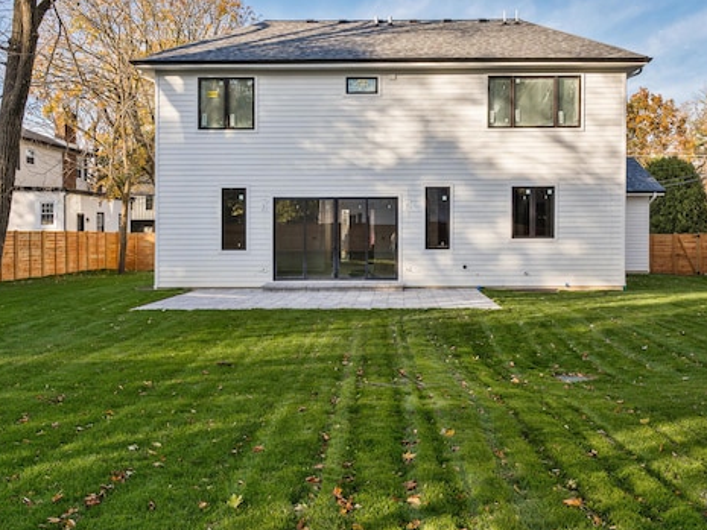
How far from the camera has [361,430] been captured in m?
4.56

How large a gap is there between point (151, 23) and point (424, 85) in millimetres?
14189

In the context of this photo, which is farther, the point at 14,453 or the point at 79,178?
the point at 79,178

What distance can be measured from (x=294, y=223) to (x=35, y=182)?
21186mm

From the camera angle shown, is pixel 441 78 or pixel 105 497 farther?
pixel 441 78

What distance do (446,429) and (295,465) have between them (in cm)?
132

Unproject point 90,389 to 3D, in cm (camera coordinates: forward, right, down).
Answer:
(588, -262, 124)

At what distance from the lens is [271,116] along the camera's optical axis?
14845mm

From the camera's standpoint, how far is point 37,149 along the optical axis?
30.2m

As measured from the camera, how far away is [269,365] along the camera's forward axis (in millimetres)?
6981

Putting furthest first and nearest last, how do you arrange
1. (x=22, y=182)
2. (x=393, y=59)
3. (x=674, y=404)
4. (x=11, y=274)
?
1. (x=22, y=182)
2. (x=11, y=274)
3. (x=393, y=59)
4. (x=674, y=404)

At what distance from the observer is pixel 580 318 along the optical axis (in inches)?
397

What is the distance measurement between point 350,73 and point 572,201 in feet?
22.0

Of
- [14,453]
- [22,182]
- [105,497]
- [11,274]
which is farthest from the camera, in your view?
[22,182]

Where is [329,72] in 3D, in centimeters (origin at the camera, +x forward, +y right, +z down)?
(1468, -62, -507)

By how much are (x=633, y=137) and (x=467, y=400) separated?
38.3 m

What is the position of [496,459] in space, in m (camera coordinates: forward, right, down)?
(3.88, 1.00, 1.35)

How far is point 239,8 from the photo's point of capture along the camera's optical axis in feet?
82.5

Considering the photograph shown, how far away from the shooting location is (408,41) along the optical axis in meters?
15.4

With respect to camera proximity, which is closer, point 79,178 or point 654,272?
point 654,272

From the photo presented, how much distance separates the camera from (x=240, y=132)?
1487 centimetres

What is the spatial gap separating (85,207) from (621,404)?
3147cm

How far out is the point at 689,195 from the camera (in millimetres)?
25383
